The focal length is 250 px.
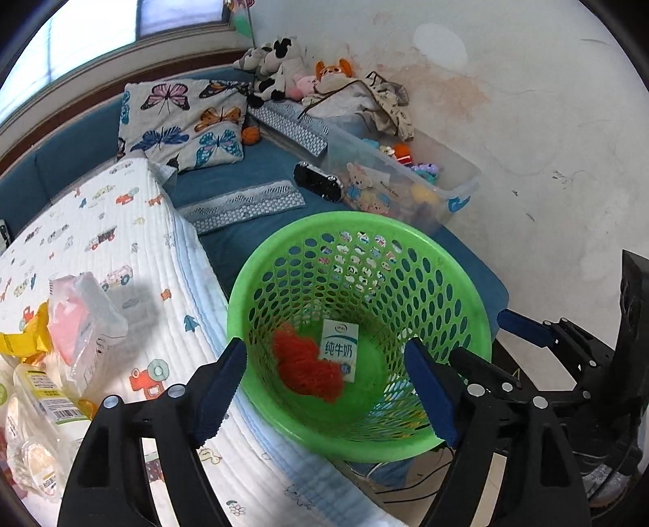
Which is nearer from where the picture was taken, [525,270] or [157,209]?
[157,209]

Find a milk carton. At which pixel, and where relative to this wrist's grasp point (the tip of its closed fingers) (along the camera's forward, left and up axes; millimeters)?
(339,348), offset (275, -27, -86)

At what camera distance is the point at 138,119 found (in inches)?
25.13

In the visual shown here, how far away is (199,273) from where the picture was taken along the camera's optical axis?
23.2cm

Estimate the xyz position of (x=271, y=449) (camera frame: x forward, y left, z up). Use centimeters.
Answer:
(15.0, 3.8, -12.8)

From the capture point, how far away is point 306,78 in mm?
812

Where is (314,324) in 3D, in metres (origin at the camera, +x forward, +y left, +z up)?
(0.446, 0.017, -0.088)

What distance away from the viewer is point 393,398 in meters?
0.356

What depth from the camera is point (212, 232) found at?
0.657 metres

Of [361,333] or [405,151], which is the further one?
[405,151]

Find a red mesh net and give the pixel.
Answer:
(306, 367)

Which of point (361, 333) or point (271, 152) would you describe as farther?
point (271, 152)

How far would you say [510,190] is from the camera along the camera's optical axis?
0.567m

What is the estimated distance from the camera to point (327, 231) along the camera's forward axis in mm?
295

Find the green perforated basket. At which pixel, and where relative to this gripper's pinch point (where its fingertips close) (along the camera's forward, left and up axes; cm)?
(280,267), offset (14.6, 4.8, 4.4)

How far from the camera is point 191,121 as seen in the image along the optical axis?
77.5 centimetres

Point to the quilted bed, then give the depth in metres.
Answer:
[121,226], 0.249 metres

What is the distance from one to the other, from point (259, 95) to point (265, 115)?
0.115 m

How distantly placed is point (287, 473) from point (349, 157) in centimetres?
71.0

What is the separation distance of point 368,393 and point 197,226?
2.077ft

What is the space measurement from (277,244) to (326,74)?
35.39 inches
